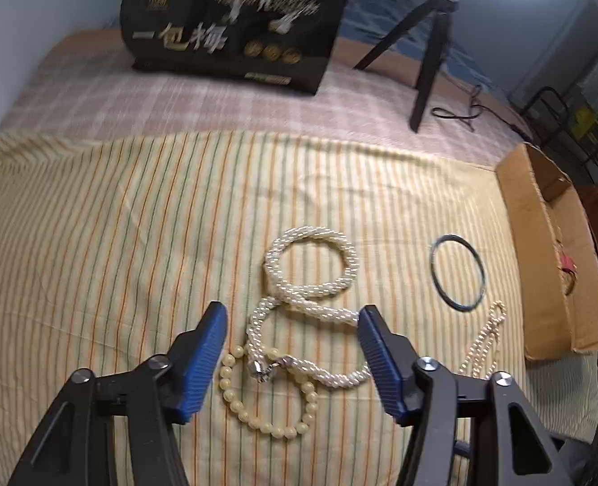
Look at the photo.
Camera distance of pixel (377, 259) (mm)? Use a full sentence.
The distance between the lens and pixel (377, 259) is 203mm.
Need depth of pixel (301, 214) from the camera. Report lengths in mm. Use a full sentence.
In this image, the depth of pixel (301, 214) is roughly 204mm.
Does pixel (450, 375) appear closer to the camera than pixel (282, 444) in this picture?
Yes.
